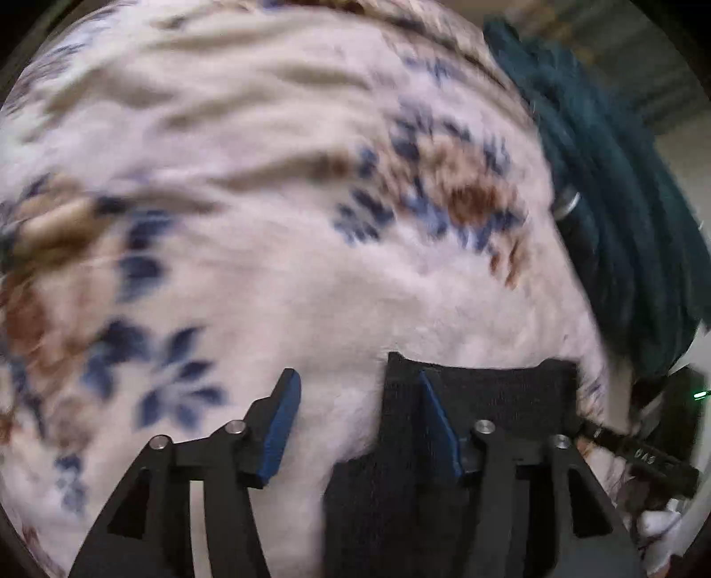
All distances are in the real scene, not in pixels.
Q1. Between the point at (387,306) and the point at (189,392), how far is it? Answer in a sentence.
A1. My estimate is 0.109m.

Q2. how far away is the point at (230,394) from the camera in this shot
Tell me briefly.
A2. Around 0.108m.

Q3. distance camera the point at (309,125)
Answer in a sentence.
A3. The point at (309,125) sits about 0.151m away.

Q4. If I'm looking through this camera, how far away is the point at (189,392)? Tell me briefly.
A4. Somewhere near 0.101m.

